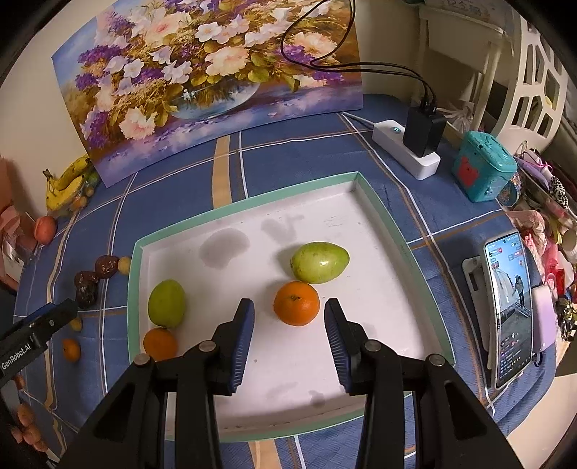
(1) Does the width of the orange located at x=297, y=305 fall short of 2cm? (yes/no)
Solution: No.
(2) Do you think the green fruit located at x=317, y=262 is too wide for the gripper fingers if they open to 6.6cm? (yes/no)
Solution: No.
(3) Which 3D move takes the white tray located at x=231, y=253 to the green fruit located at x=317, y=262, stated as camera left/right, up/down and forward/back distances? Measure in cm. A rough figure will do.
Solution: 9cm to the right, 1cm down, 5cm back.
